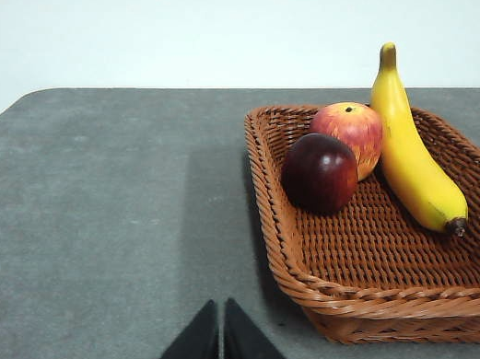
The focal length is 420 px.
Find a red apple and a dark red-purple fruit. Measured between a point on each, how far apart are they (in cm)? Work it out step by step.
Red apple: at (350, 133), depth ~ 36.7 cm
Dark red-purple fruit: at (321, 172), depth ~ 33.1 cm
Gap in the image plane ~ 5.1 cm
Depth gap = 36.7 - 33.1 = 3.6 cm
Distance = sqrt(gap in the image plane**2 + depth gap**2) = sqrt(5.1**2 + 3.6**2) = 6.2 cm
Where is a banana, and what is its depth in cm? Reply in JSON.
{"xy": [410, 150], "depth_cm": 37.1}
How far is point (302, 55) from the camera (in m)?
0.681
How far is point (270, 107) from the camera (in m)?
0.442
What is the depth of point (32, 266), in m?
0.315
